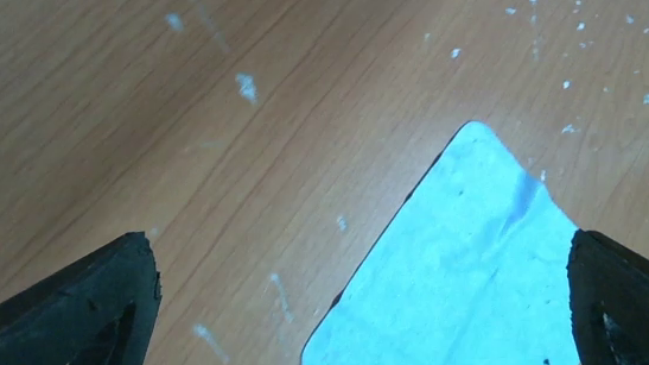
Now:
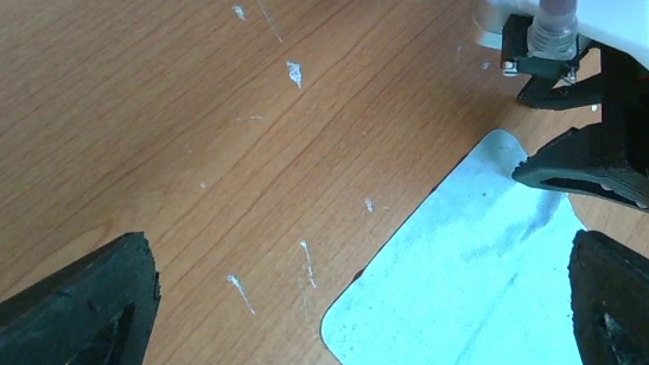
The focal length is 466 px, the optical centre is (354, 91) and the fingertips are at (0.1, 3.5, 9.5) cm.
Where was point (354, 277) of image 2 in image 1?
[332, 303]
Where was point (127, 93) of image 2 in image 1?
[47, 137]
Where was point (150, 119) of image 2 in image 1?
[79, 164]
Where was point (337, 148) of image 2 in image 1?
[302, 166]
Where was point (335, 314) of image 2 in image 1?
[315, 345]
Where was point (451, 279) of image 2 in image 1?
[432, 287]
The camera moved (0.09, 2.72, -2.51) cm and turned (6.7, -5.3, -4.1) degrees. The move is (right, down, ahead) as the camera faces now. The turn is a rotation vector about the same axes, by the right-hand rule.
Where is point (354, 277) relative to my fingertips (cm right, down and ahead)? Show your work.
Match in image 1: (332, 303)
Lens distortion: small
Corrected for the turn = (332, 303) rotated by (-6.7, 5.3, 4.1) degrees = (357, 372)
Parallax in y = 372 - 277 = 95 px
Pixels from centre = 372 - 91 = 281 px
Depth = (focal length · move down - pixels from centre · move ahead) / parallax = (466 · 2.72 - 281 · (-2.51)) / 95 = (1267.52 - (-705.31)) / 95 = 1972.83 / 95 = 20.8 cm
Right of the camera = (x - centre x) · depth / focal length = (354 - 354) · 20.8 / 466 = 0.0 cm
Down from the camera = (y - centre y) · depth / focal length = (277 - 91) · 20.8 / 466 = 8.3 cm
Offset = (right, down, depth) - fingertips = (0.0, 8.3, 20.8) - (0.1, 3.5, 9.5) = (-0.1, 4.8, 11.3) cm
Is that point where the fingertips would close? no
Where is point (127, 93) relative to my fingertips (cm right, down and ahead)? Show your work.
Match in image 1: (47, 137)
Lens distortion: small
Corrected for the turn = (47, 137) rotated by (-6.7, 5.3, 4.1) degrees = (97, 169)
Parallax in y = 169 - 93 = 76 px
Pixels from centre = 169 - 91 = 78 px
Depth = (focal length · move down - pixels from centre · move ahead) / parallax = (466 · 2.72 - 78 · (-2.51)) / 76 = (1267.52 - (-195.78)) / 76 = 1463.3 / 76 = 19.3 cm
Right of the camera = (x - centre x) · depth / focal length = (127 - 354) · 19.3 / 466 = -9.4 cm
Down from the camera = (y - centre y) · depth / focal length = (93 - 91) · 19.3 / 466 = 0.1 cm
Offset = (right, down, depth) - fingertips = (-9.4, 0.1, 19.3) - (0.1, 3.5, 9.5) = (-9.5, -3.4, 9.8) cm
Is that point where the fingertips would close? no
